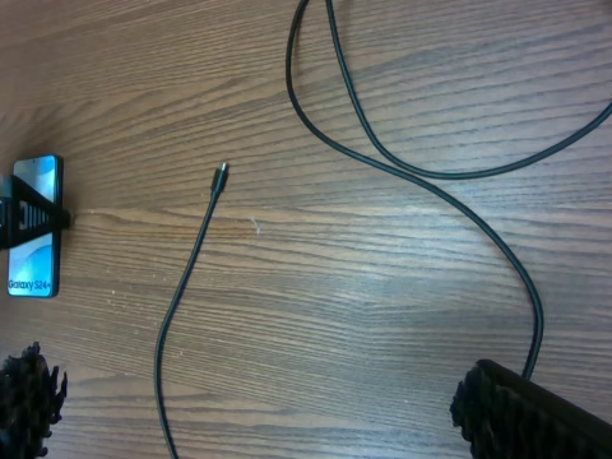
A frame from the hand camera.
the spot at column 126, row 408 vs the spot at column 349, row 237 nearer ... The spot at column 349, row 237
the spot at column 147, row 236 depth from viewpoint ... 39.0 centimetres
more distant of the spot at column 385, row 225 / the spot at column 22, row 417 ... The spot at column 385, row 225
the spot at column 7, row 279 range from camera ... 45.1 centimetres
camera range to the spot at column 486, row 189 ... 30.0 centimetres
the spot at column 349, row 237 to the spot at column 7, row 279 dist ... 40.6 centimetres
